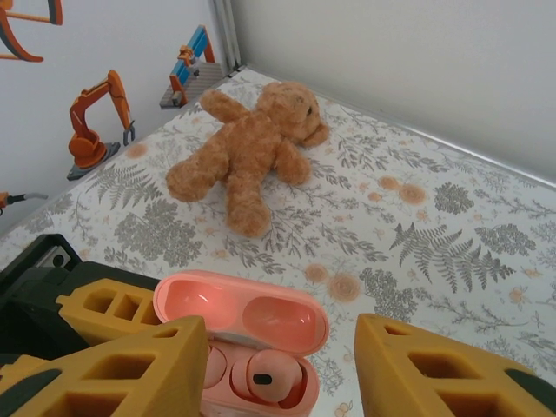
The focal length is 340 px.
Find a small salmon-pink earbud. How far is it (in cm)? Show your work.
Pixel: (269, 377)
Opposite edges: (233, 366), (301, 384)
Size in pixels = sqrt((301 - 233)**2 + (384 - 366)**2) = 70 px
Physical size ~ 2.3 cm
Distance = focal length * physical size / size in pixels = 340 * 2.3 / 70 = 11.2 cm
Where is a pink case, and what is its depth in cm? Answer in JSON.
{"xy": [252, 316], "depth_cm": 11.6}
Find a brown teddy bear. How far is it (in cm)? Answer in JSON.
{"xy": [255, 142], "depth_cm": 53.8}
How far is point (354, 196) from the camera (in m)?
0.543
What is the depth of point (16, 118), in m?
0.565
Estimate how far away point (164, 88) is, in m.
0.759
